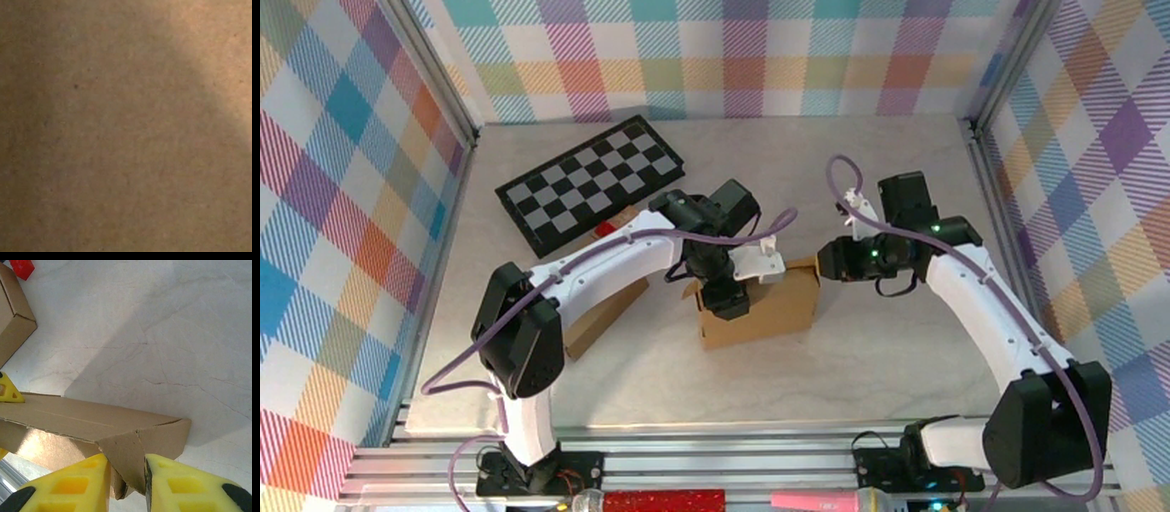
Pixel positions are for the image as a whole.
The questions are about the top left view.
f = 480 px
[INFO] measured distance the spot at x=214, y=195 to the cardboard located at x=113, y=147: 1.5 centimetres
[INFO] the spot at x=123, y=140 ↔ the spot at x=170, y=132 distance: 0.6 centimetres
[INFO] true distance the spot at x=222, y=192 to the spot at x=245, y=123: 1.0 centimetres
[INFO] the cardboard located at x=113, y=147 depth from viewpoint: 6.0 centimetres
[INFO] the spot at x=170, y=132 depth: 6.1 centimetres
